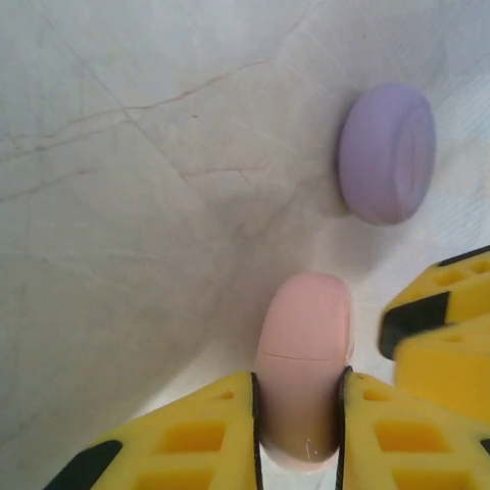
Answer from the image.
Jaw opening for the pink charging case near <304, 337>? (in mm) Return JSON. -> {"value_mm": 19}
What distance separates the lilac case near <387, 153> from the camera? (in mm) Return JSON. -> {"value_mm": 125}
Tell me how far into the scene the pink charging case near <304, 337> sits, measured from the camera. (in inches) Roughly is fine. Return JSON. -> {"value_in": 3}
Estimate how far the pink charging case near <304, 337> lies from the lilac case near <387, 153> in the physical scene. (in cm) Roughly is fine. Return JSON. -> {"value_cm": 7}
